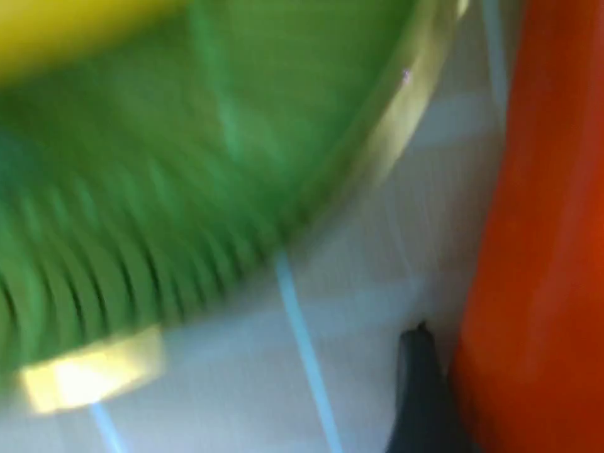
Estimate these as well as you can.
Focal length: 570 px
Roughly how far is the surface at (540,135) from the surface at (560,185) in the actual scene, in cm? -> 0.9 centimeters
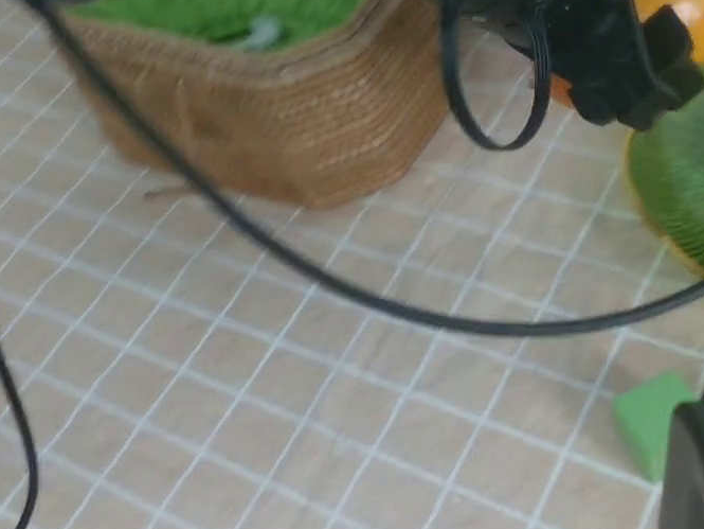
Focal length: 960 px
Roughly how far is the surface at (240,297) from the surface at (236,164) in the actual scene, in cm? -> 9.6 centimeters
